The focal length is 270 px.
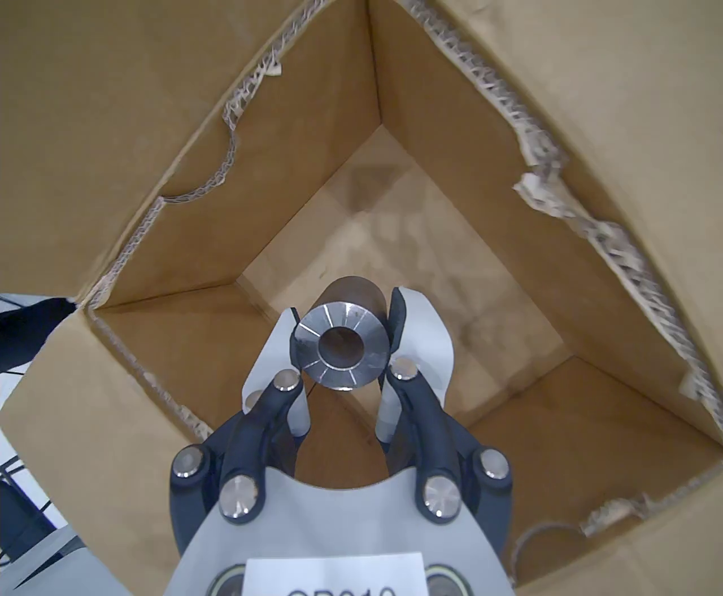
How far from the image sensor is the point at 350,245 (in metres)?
0.275

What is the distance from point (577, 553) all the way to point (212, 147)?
0.299 meters

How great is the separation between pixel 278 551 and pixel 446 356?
72mm

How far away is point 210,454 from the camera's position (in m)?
0.071

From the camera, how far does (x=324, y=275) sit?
0.285 m

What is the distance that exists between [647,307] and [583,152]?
0.248 feet

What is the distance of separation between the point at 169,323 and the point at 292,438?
0.161 metres

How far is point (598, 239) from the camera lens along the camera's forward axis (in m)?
0.112

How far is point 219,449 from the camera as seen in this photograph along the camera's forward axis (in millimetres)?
75

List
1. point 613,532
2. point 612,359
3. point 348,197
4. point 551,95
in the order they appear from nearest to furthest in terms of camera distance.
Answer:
1. point 551,95
2. point 613,532
3. point 612,359
4. point 348,197

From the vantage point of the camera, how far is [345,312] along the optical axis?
10.4cm

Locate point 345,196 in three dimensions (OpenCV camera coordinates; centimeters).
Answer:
(-0.8, -9.7, 26.7)

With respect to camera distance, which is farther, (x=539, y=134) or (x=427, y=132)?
(x=427, y=132)

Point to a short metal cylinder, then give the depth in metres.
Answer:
(343, 346), 0.111 metres

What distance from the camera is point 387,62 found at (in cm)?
15.1

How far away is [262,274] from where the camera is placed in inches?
11.59

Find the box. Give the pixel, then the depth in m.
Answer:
(170,141), 0.120 m

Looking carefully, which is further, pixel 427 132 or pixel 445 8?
pixel 427 132

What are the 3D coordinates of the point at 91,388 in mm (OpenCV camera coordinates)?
(-154, 54, 153)
